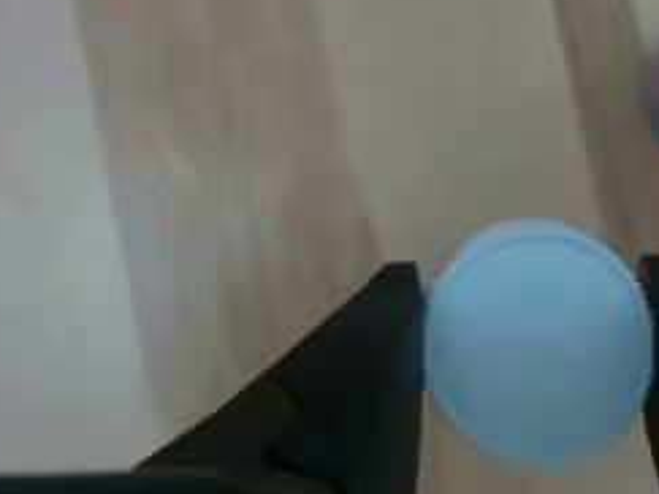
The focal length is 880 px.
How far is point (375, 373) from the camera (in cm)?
7.5
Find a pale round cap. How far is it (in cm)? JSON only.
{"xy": [538, 316], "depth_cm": 9.6}
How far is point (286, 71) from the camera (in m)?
0.165
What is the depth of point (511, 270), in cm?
9.7
